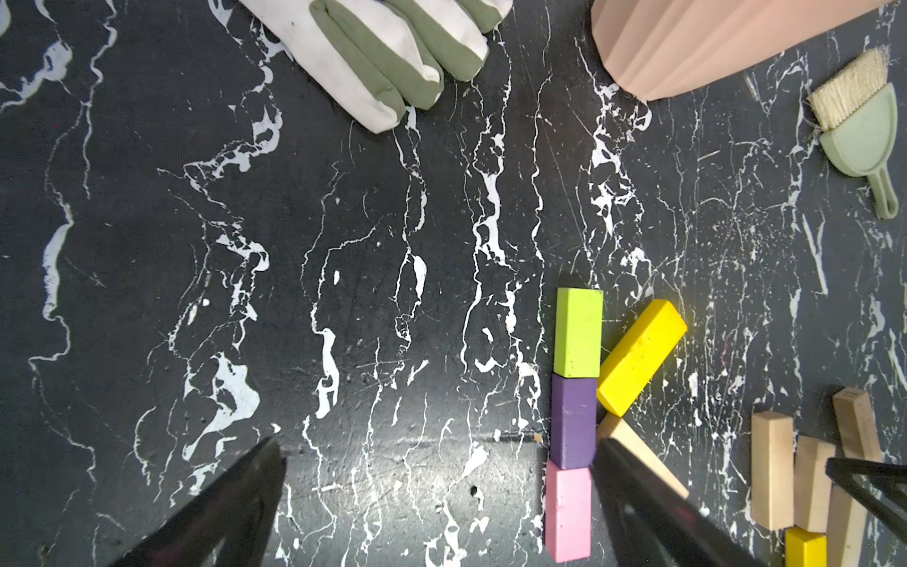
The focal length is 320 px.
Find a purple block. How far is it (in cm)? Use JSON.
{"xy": [574, 400], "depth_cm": 22.9}
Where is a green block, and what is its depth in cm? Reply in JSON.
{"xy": [581, 304], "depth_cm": 23.2}
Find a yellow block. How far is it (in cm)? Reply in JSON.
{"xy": [631, 365], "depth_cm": 24.2}
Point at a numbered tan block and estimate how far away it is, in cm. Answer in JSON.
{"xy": [773, 426], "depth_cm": 27.7}
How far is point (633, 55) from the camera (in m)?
0.227
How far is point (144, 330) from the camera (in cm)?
17.9
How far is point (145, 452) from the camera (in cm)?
17.8
